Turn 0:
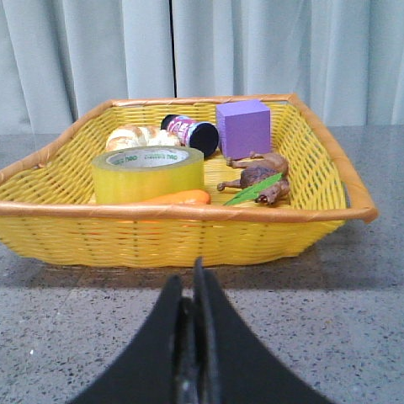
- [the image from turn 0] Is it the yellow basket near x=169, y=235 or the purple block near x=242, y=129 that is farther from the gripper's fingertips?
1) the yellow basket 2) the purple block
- 2) the purple block
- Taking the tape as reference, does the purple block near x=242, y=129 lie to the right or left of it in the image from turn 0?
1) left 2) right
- 2) right
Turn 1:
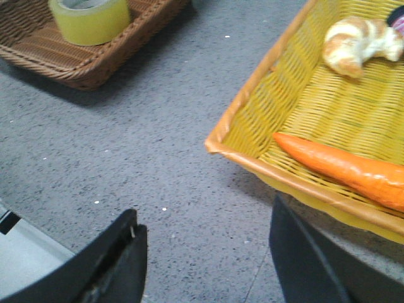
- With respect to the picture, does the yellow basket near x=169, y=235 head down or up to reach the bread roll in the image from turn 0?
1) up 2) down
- 1) up
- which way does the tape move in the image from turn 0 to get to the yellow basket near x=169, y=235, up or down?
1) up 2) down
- 2) down
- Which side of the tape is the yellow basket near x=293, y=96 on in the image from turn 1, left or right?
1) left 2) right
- 2) right
